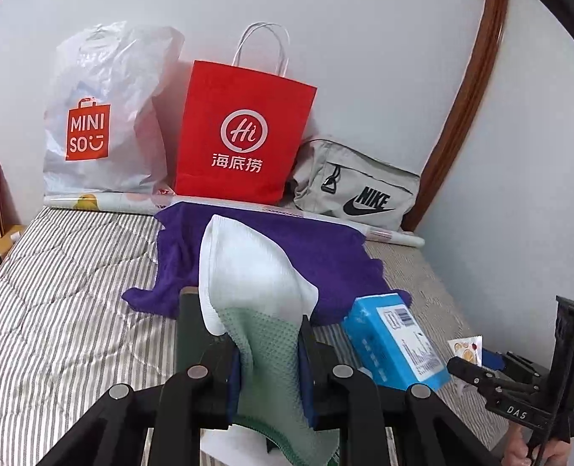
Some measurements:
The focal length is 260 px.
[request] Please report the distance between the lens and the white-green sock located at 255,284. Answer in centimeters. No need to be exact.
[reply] 11 cm
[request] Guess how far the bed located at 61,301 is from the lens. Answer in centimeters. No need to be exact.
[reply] 22 cm
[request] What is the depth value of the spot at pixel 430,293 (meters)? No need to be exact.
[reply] 0.51 m
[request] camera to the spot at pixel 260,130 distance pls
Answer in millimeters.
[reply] 453 mm
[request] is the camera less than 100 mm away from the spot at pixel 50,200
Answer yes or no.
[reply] No
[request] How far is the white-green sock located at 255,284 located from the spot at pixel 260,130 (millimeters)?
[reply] 406 mm
